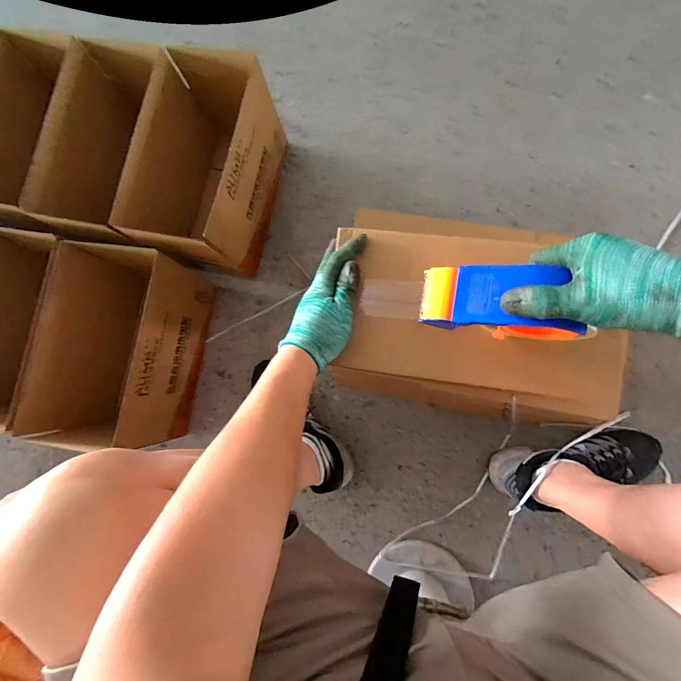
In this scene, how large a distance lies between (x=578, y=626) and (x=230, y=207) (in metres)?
0.720

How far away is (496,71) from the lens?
0.774m

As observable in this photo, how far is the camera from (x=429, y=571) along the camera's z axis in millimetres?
662

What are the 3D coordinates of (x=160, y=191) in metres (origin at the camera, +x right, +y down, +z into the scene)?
(-0.356, -0.296, 0.697)

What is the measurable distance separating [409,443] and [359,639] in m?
0.401

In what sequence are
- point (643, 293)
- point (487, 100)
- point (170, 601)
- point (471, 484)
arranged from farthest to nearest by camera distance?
point (487, 100)
point (471, 484)
point (643, 293)
point (170, 601)

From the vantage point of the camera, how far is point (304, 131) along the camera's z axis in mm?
829

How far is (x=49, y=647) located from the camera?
25.4 centimetres

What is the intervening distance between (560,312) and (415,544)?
57.5 cm

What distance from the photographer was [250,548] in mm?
254

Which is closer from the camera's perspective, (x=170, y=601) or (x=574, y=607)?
(x=170, y=601)

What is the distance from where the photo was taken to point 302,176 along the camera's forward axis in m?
0.805

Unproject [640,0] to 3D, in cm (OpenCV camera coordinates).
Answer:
(62.8, -71.2, 73.6)

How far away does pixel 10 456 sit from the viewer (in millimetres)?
735

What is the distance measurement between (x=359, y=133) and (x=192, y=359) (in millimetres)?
622

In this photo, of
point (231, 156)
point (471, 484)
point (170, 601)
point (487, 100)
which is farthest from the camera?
point (487, 100)

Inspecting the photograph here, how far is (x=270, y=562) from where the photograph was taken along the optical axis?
0.875ft

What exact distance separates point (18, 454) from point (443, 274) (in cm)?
93.2

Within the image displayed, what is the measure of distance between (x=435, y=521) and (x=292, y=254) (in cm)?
62.4

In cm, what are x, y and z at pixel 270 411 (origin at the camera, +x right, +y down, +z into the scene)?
(-6.3, 6.4, 31.6)

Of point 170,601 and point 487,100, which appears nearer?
point 170,601

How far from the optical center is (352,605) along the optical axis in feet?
1.249
